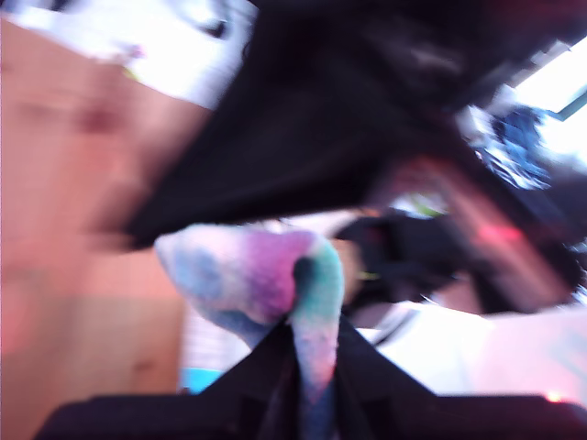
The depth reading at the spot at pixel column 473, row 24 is 10.0 cm.
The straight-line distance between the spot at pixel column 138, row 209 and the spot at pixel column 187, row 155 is 1.9 cm.
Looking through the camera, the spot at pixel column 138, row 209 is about 10.8 cm away.
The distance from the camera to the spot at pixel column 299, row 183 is 10.1 cm.
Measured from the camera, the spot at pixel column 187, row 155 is 10.4 cm away.
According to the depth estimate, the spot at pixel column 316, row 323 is 10.1 cm from the camera.
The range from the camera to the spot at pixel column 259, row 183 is 10.1 cm.
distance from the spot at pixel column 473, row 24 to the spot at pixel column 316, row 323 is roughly 8.1 cm
